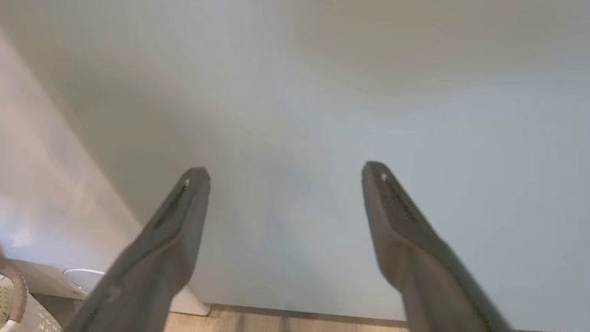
| lens-to-spot at (95, 93) distance (cm) | 21.1 |
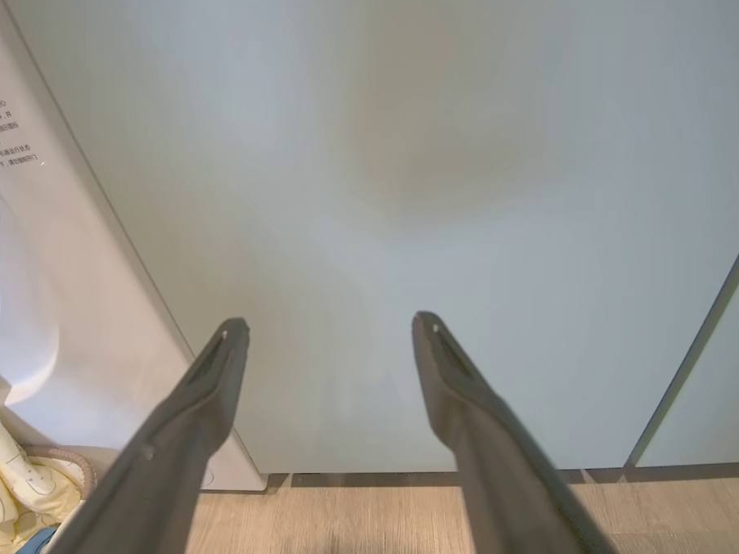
| lens-to-spot at (137, 42) distance (cm) | 19.1 |
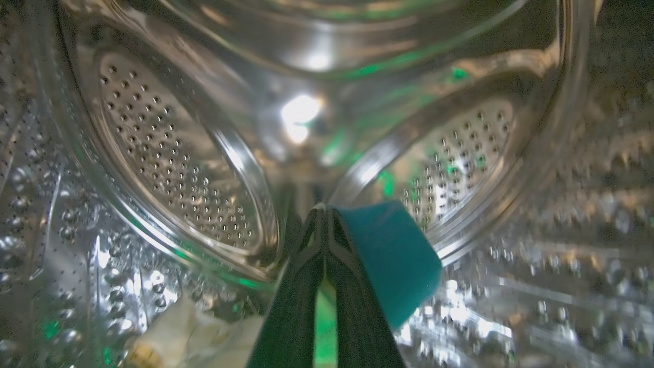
| lens-to-spot at (451, 261) distance (cm) | 27.6 |
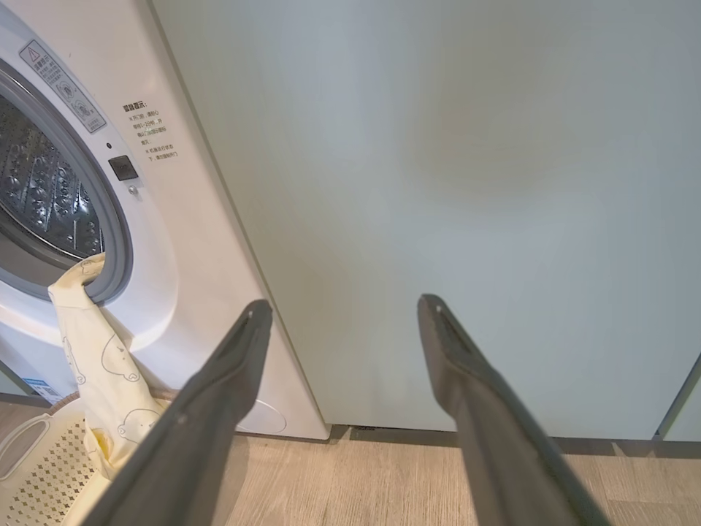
| lens-to-spot at (580, 193) distance (cm) | 25.9 |
